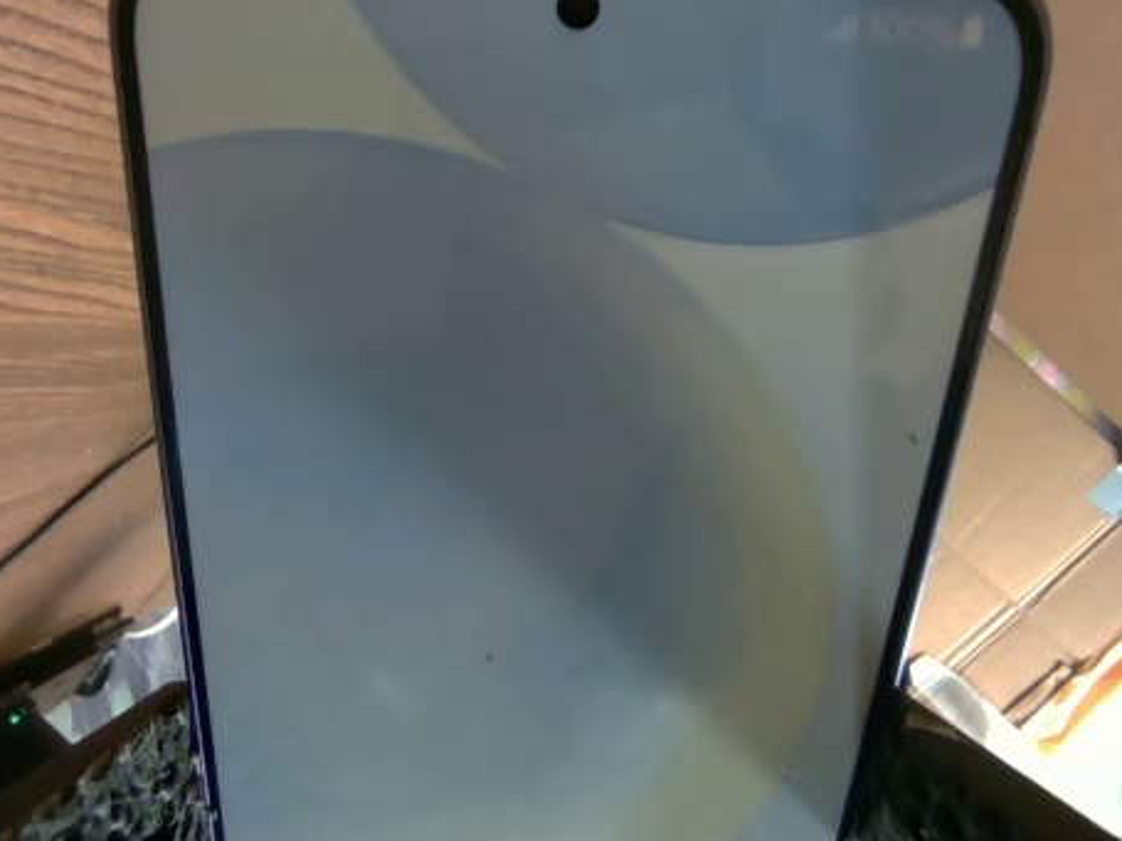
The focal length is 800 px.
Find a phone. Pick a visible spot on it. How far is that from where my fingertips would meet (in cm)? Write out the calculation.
Where the fingertips would meet: pixel (539, 724), depth ≈ 9.5 cm
Phone: pixel (546, 492), depth ≈ 7.7 cm
Ahead = object depth − fingertip depth = 7.7 − 9.5 = -1.8 cm
Right of the fingertips ≈ 0.1 cm
Down from the fingertips ≈ -2.9 cm
Straight-line distance = √(ahead² + right² + down²) = √((-1.8)² + 0.1² + (-2.9)²) = 3.4 cm
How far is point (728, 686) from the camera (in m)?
0.082
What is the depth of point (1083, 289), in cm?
68.2
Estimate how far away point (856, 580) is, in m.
0.078
